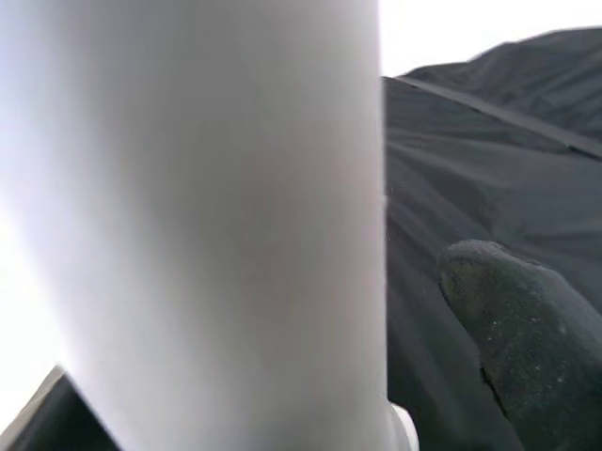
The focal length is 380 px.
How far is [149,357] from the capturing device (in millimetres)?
64

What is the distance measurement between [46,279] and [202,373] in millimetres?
35

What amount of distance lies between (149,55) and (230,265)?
0.038 metres

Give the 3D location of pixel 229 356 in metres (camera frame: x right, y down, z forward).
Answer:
(-0.012, 0.023, 0.064)

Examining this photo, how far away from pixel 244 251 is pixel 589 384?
0.182 ft

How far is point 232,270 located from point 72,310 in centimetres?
3.2

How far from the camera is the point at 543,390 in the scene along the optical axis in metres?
0.060

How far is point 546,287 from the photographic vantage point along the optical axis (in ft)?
0.209

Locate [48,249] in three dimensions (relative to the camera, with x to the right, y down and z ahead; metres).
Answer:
(-0.046, 0.005, 0.069)

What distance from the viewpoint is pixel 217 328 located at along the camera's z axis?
0.062 m

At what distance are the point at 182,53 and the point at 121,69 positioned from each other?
11 millimetres

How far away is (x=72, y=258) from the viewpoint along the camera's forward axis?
0.066 metres

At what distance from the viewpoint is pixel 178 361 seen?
6.3cm

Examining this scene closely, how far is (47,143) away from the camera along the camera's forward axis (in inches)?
2.79

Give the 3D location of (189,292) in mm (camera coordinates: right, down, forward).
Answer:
(-18, 11, 61)

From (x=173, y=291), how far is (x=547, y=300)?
0.061m

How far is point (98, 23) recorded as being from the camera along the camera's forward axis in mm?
64

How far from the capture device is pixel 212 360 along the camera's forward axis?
0.063 metres
